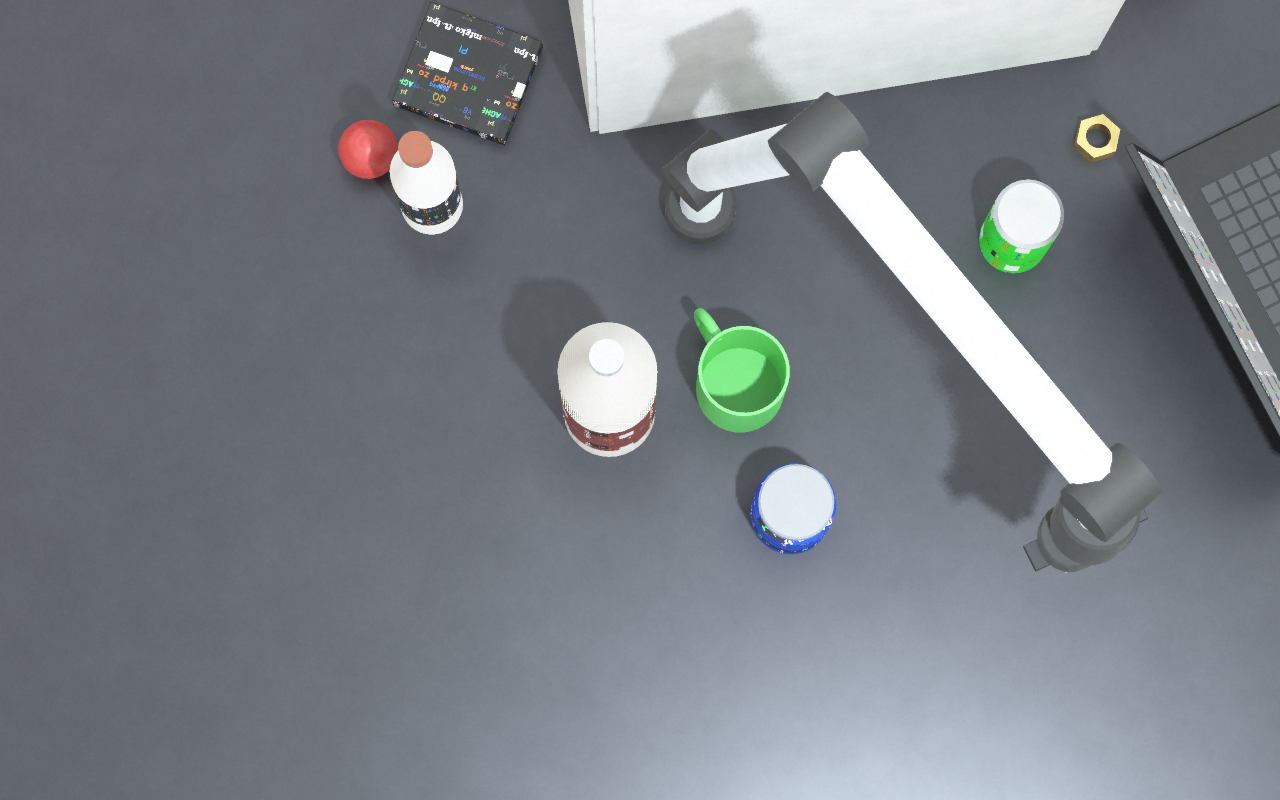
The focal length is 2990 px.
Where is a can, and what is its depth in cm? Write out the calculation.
Pixel: (1021, 226)
Endpoints: (991, 210), (1051, 243)
Apparent size = √((1051 - 991)² + (243 - 210)²) = 68 px
Real size ≈ 6.4 cm
Depth = focal length · real size / apparent size = 2990 · 6.4 / 68 = 281.4 cm
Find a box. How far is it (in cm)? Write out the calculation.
Pixel: (467, 73)
Endpoints: (411, 53), (524, 93)
Apparent size = √((524 - 411)² + (93 - 53)²) = 120 px
Real size ≈ 11.7 cm
Depth = focal length · real size / apparent size = 2990 · 11.7 / 120 = 291.5 cm
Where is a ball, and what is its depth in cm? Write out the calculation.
Pixel: (367, 149)
Endpoints: (356, 175), (378, 122)
Apparent size = √((378 - 356)² + (175 - 122)²) = 57 px
Real size ≈ 5.4 cm
Depth = focal length · real size / apparent size = 2990 · 5.4 / 57 = 283.3 cm
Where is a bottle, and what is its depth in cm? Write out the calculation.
Pixel: (608, 388)
Endpoints: (560, 389), (656, 389)
Apparent size = 656 - 560 = 96 px
Real size ≈ 8.4 cm
Depth = focal length · real size / apparent size = 2990 · 8.4 / 96 = 261.6 cm
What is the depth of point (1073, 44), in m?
2.87
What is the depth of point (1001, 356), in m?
2.26
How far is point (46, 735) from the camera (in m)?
2.82
